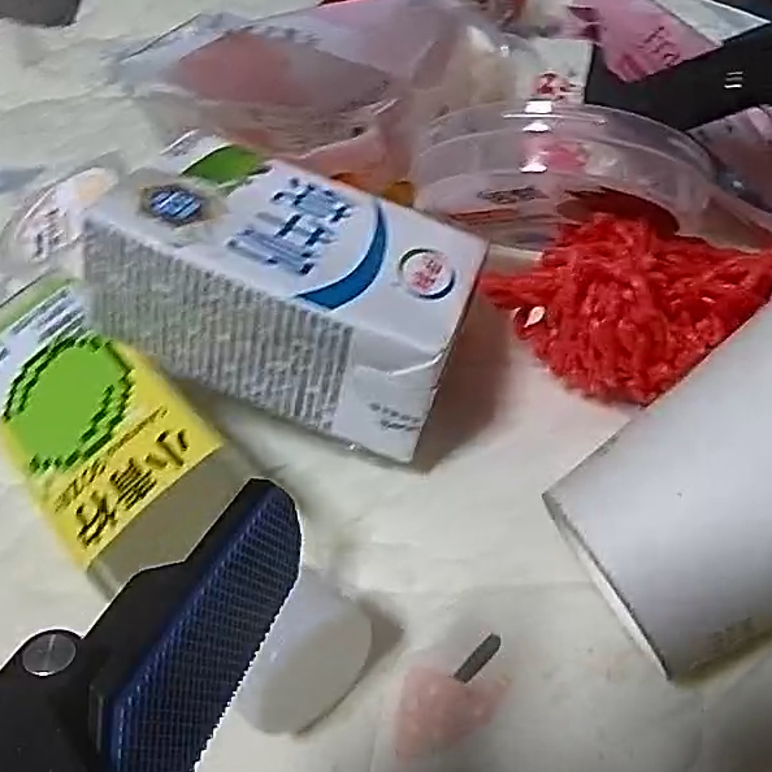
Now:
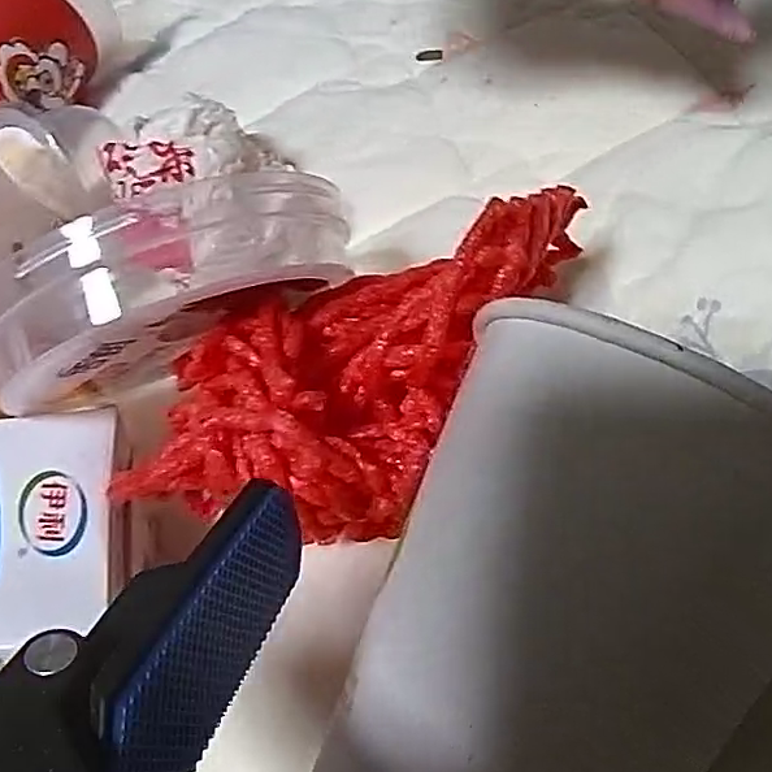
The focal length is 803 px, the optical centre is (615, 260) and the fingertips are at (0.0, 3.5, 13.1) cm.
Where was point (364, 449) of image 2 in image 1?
[672, 329]
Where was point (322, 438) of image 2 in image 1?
[656, 305]
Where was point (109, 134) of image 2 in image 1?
[542, 67]
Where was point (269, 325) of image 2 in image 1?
[644, 228]
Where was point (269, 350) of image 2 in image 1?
[641, 241]
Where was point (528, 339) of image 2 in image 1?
out of view
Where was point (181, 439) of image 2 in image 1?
[551, 270]
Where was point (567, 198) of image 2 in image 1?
out of view
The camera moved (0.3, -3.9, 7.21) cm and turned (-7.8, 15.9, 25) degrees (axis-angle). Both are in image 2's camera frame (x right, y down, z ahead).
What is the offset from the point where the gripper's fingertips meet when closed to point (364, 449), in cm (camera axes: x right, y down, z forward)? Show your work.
In image 1: (672, 329)
Lens distortion: large, but it mostly cancels out here
With the camera's turn undone = (672, 329) rotated by (7.8, -15.9, -25) degrees = (454, 240)
Disparity in y = 240 - 449 = -209 px
Pixels from centre = 240 - 260 = -20 px
Depth = (focal length * move down - pixels from centre * move ahead) / disparity = (803 * (-3.9) - (-20) * 7.21) / (-209) = (-3131.7 - (-144.2)) / (-209) = -2987.5 / (-209) = 14.3 cm
Right of the camera ~ -4.7 cm
Down from the camera ~ 3.5 cm
From the fingertips = (right, down, depth) - fingertips = (-4.7, 3.5, 14.3) - (0.0, 3.5, 13.1) = (-4.7, 0.0, 1.2) cm
Would the fingertips close on that exact spot? maybe
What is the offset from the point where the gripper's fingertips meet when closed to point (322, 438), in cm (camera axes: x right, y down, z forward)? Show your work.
In image 1: (656, 305)
Lens distortion: large, but it mostly cancels out here
With the camera's turn undone = (656, 305) rotated by (7.8, -15.9, -25) degrees = (428, 225)
Disparity in y = 225 - 438 = -213 px
Pixels from centre = 225 - 260 = -35 px
Depth = (focal length * move down - pixels from centre * move ahead) / disparity = (803 * (-3.9) - (-35) * 7.21) / (-213) = (-3131.7 - (-252.35)) / (-213) = -2879.35 / (-213) = 13.5 cm
Right of the camera ~ -5.3 cm
Down from the camera ~ 3.2 cm
From the fingertips = (right, down, depth) - fingertips = (-5.3, 3.2, 13.5) - (0.0, 3.5, 13.1) = (-5.3, -0.3, 0.4) cm
Would the fingertips close on that exact spot? no
